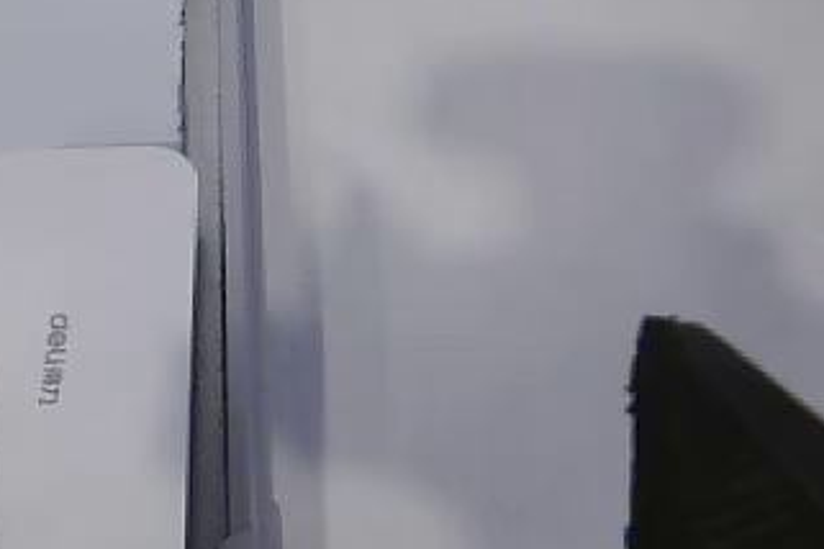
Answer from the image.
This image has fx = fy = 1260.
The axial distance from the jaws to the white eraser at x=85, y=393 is 13 cm.
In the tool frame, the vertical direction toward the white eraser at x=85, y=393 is down.
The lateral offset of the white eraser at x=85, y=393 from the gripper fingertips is 5 cm left.
